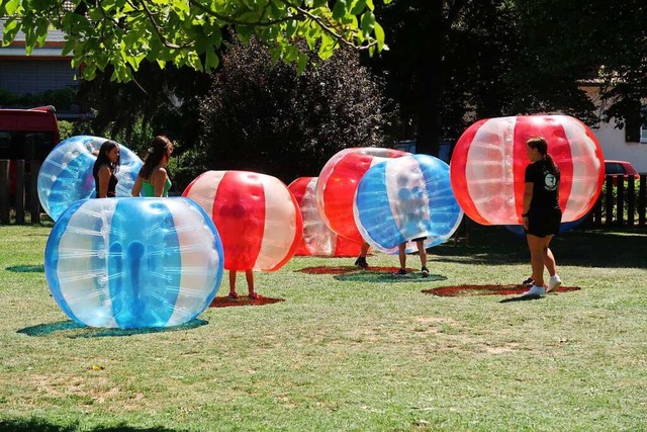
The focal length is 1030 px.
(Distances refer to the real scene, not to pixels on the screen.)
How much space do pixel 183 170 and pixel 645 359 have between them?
28.5m

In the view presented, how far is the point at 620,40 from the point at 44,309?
1417 centimetres

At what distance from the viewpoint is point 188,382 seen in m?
7.40

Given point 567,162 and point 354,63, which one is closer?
point 567,162

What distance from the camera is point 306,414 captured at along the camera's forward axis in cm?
652

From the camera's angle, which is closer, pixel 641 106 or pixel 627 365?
pixel 627 365

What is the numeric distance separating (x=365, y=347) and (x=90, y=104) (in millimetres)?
25818

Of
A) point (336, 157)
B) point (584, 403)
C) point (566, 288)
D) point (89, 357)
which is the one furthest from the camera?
point (336, 157)

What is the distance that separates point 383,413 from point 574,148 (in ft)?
24.4

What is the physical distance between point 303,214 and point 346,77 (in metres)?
6.97

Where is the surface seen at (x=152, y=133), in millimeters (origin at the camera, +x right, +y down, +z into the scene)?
(-6522, -3155, 39375)

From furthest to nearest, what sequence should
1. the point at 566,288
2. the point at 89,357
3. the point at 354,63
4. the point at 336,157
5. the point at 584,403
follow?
the point at 354,63 → the point at 336,157 → the point at 566,288 → the point at 89,357 → the point at 584,403

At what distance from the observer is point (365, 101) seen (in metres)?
24.1

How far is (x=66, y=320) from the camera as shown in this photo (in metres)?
10.3

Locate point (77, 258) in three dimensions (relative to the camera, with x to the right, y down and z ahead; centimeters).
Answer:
(-215, 37, 905)

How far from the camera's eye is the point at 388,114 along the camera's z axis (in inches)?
1196

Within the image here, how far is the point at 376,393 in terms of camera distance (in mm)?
7070

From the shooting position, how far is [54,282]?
9.17 m

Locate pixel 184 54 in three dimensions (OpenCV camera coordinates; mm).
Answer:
(-1003, -1167, 7461)

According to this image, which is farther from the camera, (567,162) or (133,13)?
(567,162)

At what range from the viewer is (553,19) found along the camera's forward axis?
23.5m

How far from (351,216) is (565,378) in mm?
8537

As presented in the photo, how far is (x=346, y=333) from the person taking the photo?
948 centimetres
